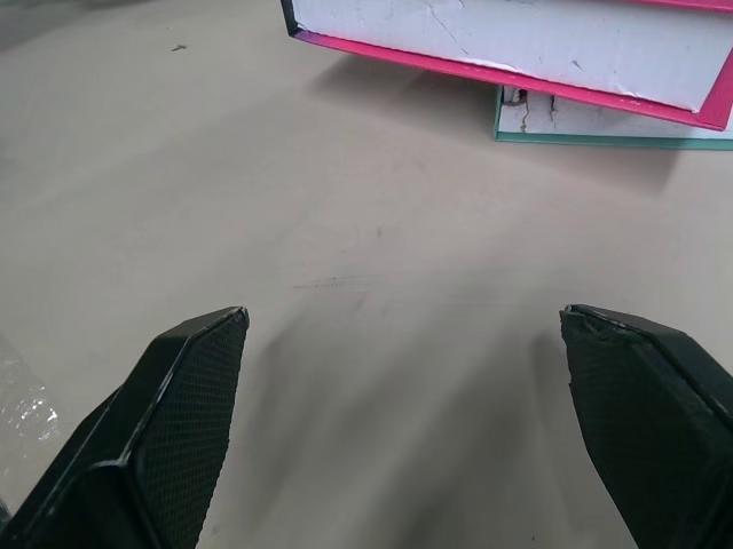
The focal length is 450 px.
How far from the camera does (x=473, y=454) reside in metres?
0.10

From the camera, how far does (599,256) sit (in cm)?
13.7

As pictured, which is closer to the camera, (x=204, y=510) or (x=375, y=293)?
(x=204, y=510)

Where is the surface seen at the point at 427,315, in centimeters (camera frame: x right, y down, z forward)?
(1.9, 1.2, 12.9)

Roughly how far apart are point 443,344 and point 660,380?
61 mm

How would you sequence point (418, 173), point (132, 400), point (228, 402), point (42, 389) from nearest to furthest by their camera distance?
point (132, 400) → point (228, 402) → point (42, 389) → point (418, 173)

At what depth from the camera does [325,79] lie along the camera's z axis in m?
0.22

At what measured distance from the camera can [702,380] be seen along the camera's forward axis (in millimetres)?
63

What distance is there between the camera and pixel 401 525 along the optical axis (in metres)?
0.10

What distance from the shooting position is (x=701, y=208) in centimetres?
14.6

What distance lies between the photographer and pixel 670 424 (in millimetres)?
63

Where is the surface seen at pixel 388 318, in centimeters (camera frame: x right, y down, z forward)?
(0.8, 1.3, 13.0)

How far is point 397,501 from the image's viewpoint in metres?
0.10

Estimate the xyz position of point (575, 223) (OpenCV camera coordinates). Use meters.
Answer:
(0.071, -0.017, 0.147)

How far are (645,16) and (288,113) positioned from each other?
140mm

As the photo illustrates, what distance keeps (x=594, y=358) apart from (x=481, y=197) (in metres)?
0.09

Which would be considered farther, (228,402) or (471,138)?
(471,138)

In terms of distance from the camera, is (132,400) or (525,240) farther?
(525,240)

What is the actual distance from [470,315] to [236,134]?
0.441ft

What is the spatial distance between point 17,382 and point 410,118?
0.557 feet

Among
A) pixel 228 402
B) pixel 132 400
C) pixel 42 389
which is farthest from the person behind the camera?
pixel 42 389

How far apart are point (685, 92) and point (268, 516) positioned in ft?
0.53

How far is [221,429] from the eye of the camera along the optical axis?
8.3 centimetres
